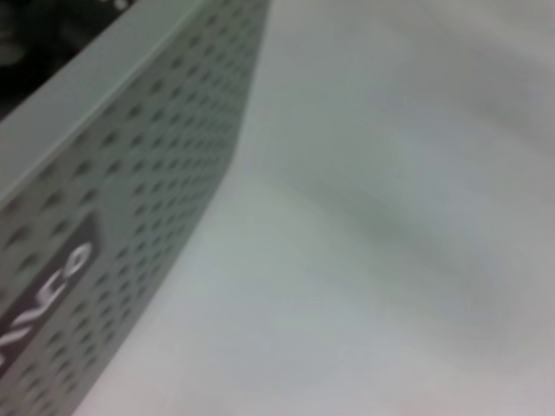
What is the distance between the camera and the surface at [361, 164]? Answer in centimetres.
32.3 centimetres
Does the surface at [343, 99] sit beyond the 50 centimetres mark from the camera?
No
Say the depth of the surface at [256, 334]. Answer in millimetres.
254 millimetres
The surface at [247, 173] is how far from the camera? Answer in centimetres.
30.4 centimetres
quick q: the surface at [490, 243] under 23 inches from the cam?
Yes
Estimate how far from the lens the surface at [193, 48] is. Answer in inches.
6.1 inches
